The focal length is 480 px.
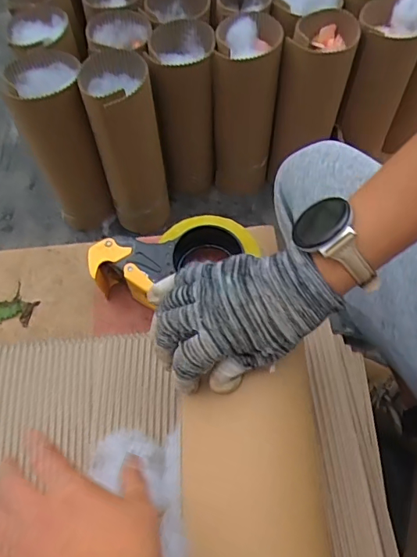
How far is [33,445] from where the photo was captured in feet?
1.045

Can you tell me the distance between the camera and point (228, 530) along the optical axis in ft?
1.067

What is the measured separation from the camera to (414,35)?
0.647 metres

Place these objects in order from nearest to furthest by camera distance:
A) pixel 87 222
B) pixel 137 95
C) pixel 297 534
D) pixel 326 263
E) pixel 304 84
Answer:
pixel 326 263
pixel 297 534
pixel 137 95
pixel 304 84
pixel 87 222

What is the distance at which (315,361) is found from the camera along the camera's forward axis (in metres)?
0.433

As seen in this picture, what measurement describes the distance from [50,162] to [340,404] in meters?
0.517

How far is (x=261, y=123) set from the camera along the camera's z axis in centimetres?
75.5

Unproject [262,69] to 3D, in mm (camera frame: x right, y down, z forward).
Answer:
(73, -283, 651)

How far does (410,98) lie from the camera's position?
0.763 m

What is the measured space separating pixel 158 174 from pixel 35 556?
587 millimetres

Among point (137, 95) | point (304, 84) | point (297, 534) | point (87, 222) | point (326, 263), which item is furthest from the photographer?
point (87, 222)

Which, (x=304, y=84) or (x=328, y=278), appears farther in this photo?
(x=304, y=84)

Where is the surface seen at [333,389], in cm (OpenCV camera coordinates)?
(11.4, 10.1, 43.9)

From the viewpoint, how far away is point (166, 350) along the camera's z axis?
1.121ft

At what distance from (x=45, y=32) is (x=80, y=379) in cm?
46.2

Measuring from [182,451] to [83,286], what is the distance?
0.267m

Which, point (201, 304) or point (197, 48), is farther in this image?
point (197, 48)

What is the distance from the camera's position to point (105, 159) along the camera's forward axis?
0.678 m

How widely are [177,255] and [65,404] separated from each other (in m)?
0.193

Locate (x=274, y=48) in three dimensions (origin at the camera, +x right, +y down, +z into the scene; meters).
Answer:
(0.088, -0.308, 0.645)

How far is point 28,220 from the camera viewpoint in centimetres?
84.2

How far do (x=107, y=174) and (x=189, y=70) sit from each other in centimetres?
18.7

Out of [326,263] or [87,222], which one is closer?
[326,263]
